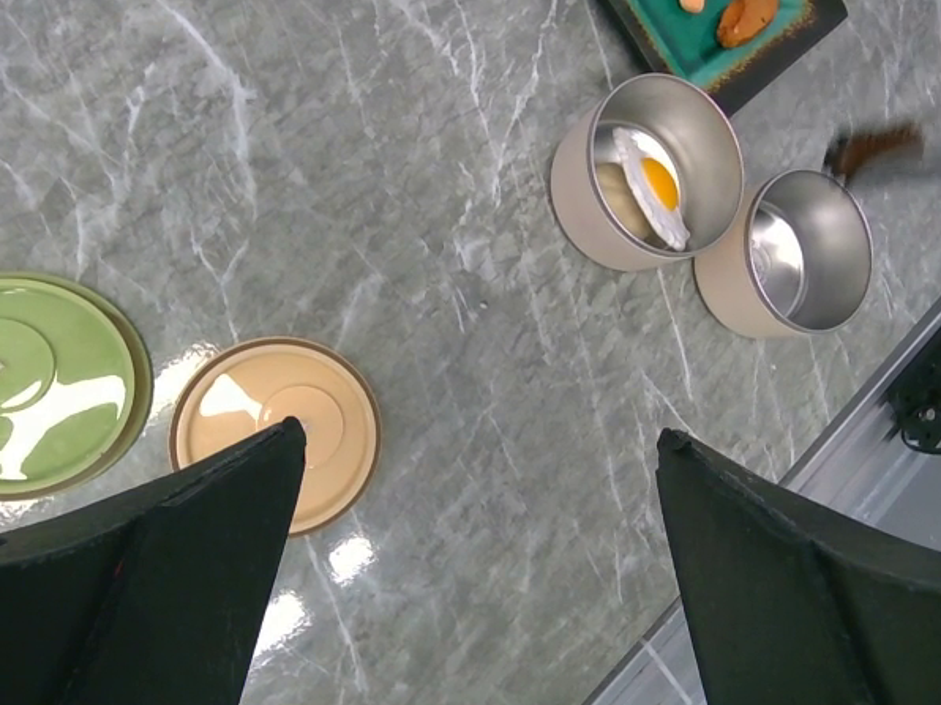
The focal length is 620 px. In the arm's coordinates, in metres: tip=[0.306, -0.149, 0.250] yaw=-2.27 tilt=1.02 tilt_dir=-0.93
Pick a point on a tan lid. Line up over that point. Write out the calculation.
Tan lid: at (261, 382)
Where the gripper would land: (356, 429)
Gap right in the picture ≈ -0.053 m
Gap up in the picture ≈ 0.026 m
Picture right, in the arm's axes = (cos(yaw), sin(yaw)) = (cos(-2.27), sin(-2.27)) = (-0.644, -0.765)
Picture up, in the arm's axes = (-sin(yaw), cos(yaw)) = (0.765, -0.644)
Move = gap right × picture right + gap up × picture up = -0.053 × (-0.644, -0.765) + 0.026 × (0.765, -0.644) = (0.054, 0.024) m
Goal = tip + move = (0.306, -0.149) + (0.054, 0.024) = (0.360, -0.125) m
Distance to move = √(0.054² + 0.024²) = 0.059 m
Lined up already (within 0.02 m)? 0.059 ≥ 0.02, so no
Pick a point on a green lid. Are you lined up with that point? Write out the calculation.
Green lid: at (68, 379)
Where the gripper would land: (356, 429)
Gap right in the picture ≈ -0.145 m
Gap up in the picture ≈ 0.023 m
Picture right, in the arm's axes = (cos(yaw), sin(yaw)) = (cos(-2.27), sin(-2.27)) = (-0.644, -0.765)
Picture up, in the arm's axes = (-sin(yaw), cos(yaw)) = (0.765, -0.644)
Move = gap right × picture right + gap up × picture up = -0.145 × (-0.644, -0.765) + 0.023 × (0.765, -0.644) = (0.111, 0.096) m
Goal = tip + move = (0.306, -0.149) + (0.111, 0.096) = (0.417, -0.053) m
Distance to move = √(0.111² + 0.096²) = 0.147 m
Lined up (within 0.02 m)? 0.147 ≥ 0.02, so no
